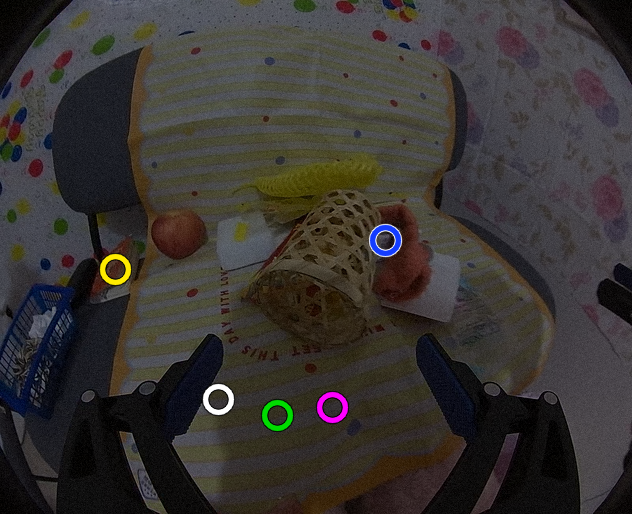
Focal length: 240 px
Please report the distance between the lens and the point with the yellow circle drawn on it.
251 mm
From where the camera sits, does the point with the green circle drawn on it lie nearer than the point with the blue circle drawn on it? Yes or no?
Yes
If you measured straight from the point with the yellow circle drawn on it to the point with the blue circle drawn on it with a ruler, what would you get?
370 mm
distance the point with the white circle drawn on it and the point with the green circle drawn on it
51 mm
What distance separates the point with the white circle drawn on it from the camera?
166 mm
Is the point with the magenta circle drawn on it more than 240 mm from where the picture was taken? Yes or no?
No
